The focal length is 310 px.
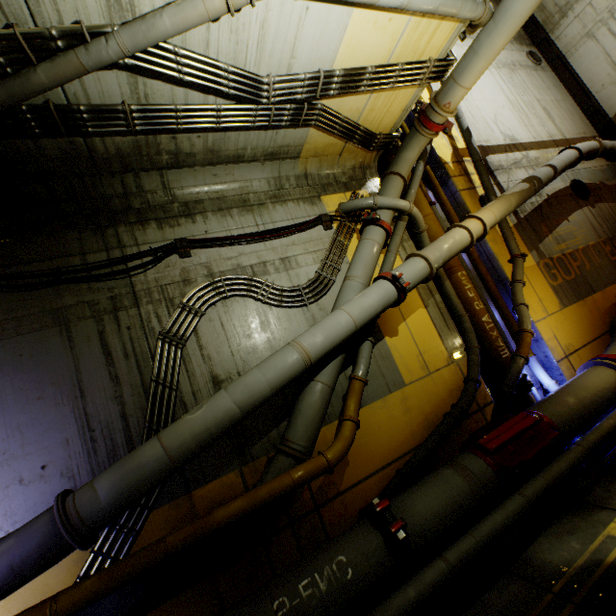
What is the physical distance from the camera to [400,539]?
3.62 m

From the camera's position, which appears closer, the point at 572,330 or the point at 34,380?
the point at 34,380

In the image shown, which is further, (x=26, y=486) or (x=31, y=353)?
(x=31, y=353)

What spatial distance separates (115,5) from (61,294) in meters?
3.78

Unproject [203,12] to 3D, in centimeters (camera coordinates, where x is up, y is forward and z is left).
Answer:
(326, 340, 115)

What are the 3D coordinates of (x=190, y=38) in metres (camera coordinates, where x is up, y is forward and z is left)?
(3.34, 3.82, 1.46)

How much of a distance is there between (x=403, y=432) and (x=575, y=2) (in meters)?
18.3

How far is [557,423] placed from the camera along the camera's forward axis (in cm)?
527

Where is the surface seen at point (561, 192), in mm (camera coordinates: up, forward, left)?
(3869, 10273, -8460)

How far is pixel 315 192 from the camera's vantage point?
699 centimetres

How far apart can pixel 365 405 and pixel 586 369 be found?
5.06 meters

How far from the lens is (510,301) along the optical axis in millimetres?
8133

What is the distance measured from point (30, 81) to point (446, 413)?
7697mm

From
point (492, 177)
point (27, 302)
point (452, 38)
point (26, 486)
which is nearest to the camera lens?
point (26, 486)

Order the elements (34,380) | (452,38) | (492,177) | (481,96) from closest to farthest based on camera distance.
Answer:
(34,380) → (452,38) → (492,177) → (481,96)

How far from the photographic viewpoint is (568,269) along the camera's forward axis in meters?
8.95

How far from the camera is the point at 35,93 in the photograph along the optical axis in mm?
3502

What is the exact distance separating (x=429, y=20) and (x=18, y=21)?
5356 millimetres

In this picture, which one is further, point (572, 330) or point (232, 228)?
point (572, 330)

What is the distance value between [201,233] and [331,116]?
3.26 m

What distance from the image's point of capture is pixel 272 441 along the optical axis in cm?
498

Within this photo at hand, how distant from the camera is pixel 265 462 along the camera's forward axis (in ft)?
15.9

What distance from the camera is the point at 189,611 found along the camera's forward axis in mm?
3992
